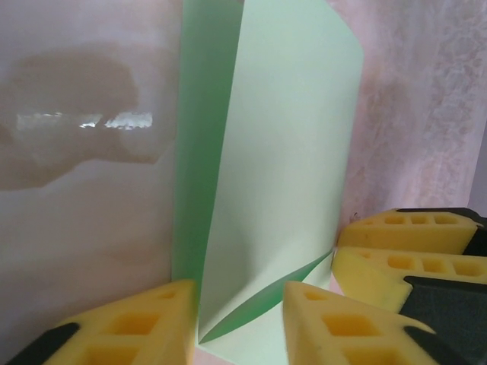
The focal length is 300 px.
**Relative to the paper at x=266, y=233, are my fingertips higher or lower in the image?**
Lower.

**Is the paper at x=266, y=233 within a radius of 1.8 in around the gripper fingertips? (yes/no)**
Yes.

